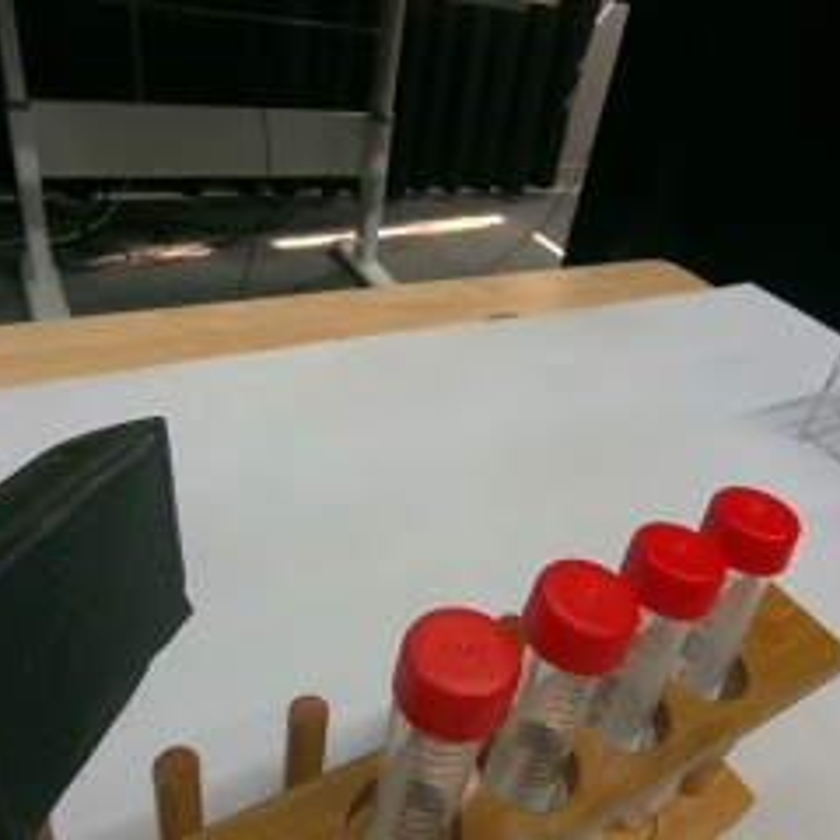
Turning the picture 90 degrees clockwise into portrait, which half would hold the wooden rack @ (792,656), the bottom or top?
Bottom.
Should the operator aim the camera further right or left to push the red cap @ (582,614) out of the frame sooner?
Left.
